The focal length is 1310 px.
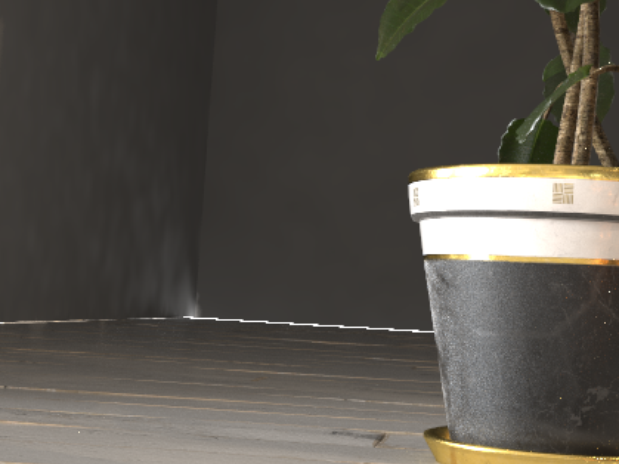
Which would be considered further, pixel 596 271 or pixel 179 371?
pixel 179 371

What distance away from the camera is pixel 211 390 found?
2141 mm

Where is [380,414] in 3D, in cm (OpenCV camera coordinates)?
(10, 26, 186)

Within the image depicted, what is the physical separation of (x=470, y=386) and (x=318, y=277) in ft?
21.7

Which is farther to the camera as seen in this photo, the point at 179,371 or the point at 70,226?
the point at 70,226

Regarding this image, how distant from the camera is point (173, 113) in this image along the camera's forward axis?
7192mm

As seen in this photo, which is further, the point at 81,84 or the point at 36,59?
the point at 81,84

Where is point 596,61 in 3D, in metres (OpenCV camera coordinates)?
(0.29, -0.18, 1.32)

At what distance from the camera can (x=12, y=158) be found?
4.96 m

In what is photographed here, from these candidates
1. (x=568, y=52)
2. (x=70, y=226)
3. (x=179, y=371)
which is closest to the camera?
(x=568, y=52)

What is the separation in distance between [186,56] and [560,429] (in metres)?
6.36

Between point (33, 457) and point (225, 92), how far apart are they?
22.6 ft

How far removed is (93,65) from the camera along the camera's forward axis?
229 inches

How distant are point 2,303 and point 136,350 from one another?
1709 millimetres

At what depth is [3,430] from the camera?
4.72 feet

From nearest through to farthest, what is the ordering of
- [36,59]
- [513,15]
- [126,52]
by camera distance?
[36,59] → [126,52] → [513,15]

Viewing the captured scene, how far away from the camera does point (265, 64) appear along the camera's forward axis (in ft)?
26.2

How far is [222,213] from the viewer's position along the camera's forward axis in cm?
798

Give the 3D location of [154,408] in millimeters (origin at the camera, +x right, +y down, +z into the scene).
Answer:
(-205, 235, 1777)

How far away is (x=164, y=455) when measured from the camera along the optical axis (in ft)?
4.19

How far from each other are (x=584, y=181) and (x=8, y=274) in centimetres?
405

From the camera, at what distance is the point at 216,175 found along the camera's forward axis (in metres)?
8.00

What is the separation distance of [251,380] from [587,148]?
4.20ft
